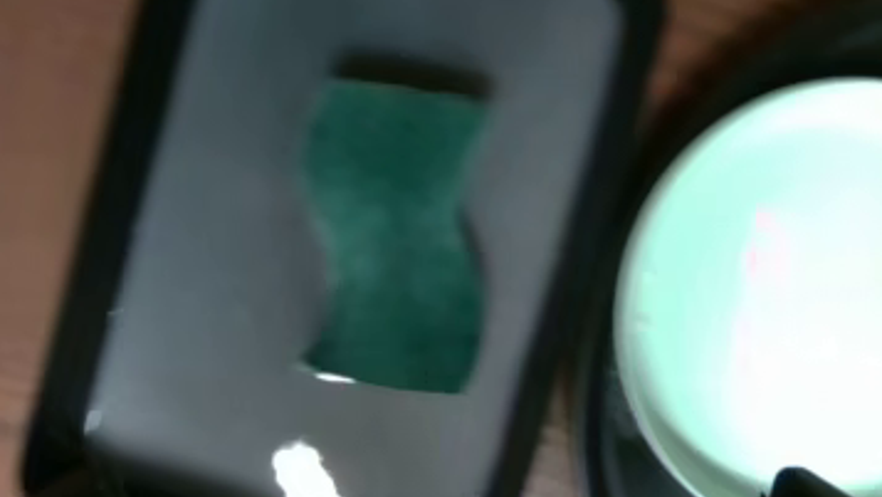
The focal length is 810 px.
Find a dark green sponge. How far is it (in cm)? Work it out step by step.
Location: (394, 132)
Edge pixels: (394, 85), (394, 386)
Apparent size = 386 - 85 = 301 px
True size ≈ 11.4 cm
Distance from the camera = focal length × true size / apparent size = 810 × 11.4 / 301 = 30.7 cm
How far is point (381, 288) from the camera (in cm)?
30.7
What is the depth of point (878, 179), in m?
0.328
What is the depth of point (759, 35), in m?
0.331
